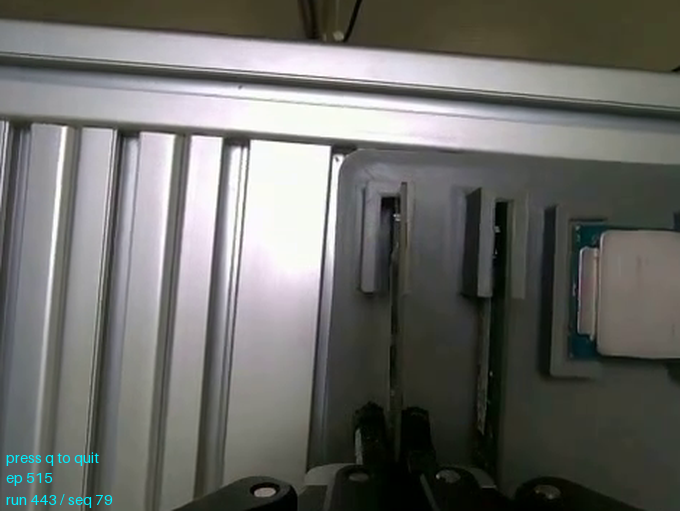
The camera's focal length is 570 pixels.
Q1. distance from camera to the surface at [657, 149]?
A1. 205 millimeters

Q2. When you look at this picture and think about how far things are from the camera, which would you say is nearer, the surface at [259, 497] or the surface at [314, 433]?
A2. the surface at [259, 497]

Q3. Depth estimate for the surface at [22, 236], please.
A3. 204 millimeters

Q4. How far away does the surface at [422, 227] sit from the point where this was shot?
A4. 199 millimeters

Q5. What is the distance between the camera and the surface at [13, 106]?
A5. 205 millimeters

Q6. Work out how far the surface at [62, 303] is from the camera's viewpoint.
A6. 205 millimeters

